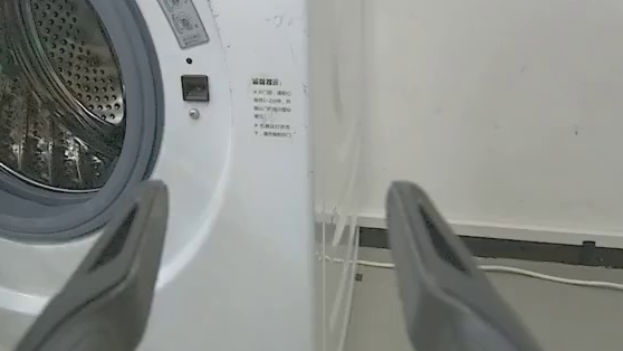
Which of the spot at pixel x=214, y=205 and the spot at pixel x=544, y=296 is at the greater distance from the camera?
Given the spot at pixel x=214, y=205 and the spot at pixel x=544, y=296, the farther one from the lens is the spot at pixel x=544, y=296.
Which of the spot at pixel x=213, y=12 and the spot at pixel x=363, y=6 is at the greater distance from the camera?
Given the spot at pixel x=213, y=12 and the spot at pixel x=363, y=6, the farther one from the lens is the spot at pixel x=363, y=6.
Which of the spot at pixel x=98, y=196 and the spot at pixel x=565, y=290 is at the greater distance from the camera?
Given the spot at pixel x=98, y=196 and the spot at pixel x=565, y=290, the farther one from the lens is the spot at pixel x=565, y=290.
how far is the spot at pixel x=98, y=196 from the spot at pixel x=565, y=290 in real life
The distance from the spot at pixel x=565, y=290 to the spot at pixel x=98, y=196 is 79.7 centimetres.
